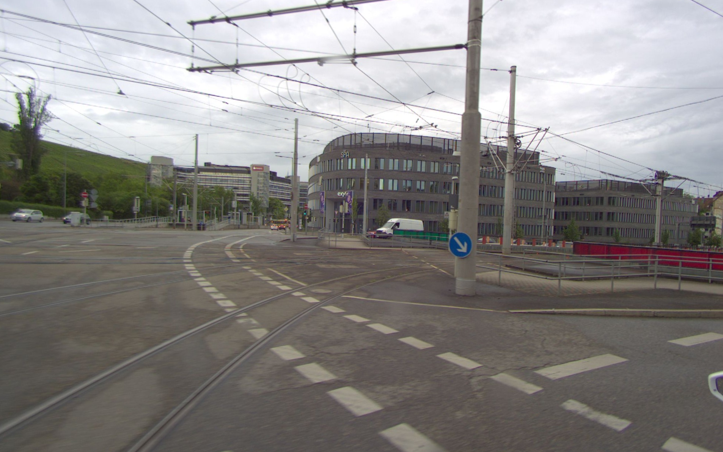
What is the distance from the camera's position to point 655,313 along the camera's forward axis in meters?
6.90

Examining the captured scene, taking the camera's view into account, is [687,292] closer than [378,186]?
Yes

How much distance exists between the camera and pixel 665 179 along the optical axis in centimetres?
3346

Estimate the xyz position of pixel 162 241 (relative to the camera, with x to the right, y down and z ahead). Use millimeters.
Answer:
(-7681, 581, 14506)

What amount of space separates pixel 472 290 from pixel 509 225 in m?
17.2

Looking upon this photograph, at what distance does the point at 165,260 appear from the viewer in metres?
8.66

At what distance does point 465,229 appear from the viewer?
883 cm

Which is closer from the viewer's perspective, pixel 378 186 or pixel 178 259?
pixel 178 259

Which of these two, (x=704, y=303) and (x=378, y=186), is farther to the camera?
(x=378, y=186)

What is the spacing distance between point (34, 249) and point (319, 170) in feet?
233

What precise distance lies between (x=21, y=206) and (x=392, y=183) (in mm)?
52899

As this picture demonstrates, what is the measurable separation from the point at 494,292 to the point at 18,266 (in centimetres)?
889

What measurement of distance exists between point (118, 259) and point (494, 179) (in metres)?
76.1

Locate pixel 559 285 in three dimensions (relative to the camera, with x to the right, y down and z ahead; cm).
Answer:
(564, 164, 1059)

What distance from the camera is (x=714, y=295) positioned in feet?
33.7

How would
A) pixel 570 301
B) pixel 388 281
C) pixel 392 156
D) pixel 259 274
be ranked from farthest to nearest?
pixel 392 156, pixel 388 281, pixel 259 274, pixel 570 301

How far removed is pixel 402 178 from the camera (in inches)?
2752

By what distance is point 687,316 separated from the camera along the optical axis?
271 inches

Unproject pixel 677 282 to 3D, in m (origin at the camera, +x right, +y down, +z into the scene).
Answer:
(12.24, 2.09, 14.33)

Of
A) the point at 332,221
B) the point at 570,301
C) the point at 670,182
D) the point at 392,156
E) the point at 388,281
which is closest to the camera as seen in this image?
the point at 570,301

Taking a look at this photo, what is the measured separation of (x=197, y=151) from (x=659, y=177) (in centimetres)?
4715

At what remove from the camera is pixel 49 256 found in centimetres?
741

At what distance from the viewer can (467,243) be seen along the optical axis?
347 inches
